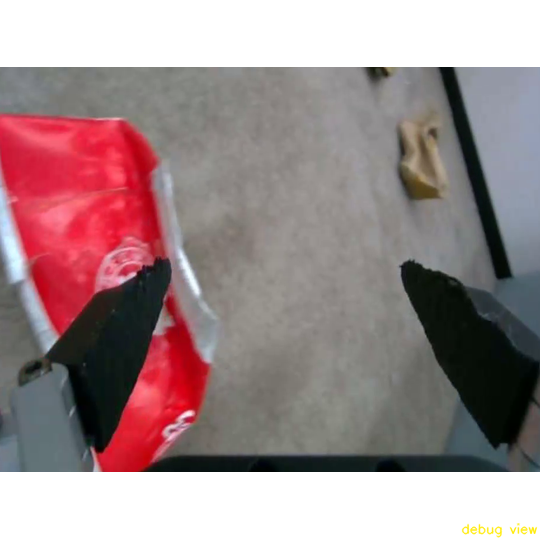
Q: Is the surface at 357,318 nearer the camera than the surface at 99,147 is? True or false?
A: false
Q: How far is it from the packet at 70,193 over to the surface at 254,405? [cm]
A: about 18.2 centimetres
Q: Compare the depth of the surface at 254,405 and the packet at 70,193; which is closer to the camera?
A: the packet at 70,193
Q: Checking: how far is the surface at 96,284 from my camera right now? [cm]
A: about 16.7 centimetres
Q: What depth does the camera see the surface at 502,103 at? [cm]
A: about 101.2 centimetres
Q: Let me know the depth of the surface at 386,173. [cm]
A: about 54.6 centimetres
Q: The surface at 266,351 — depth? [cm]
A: about 26.9 centimetres
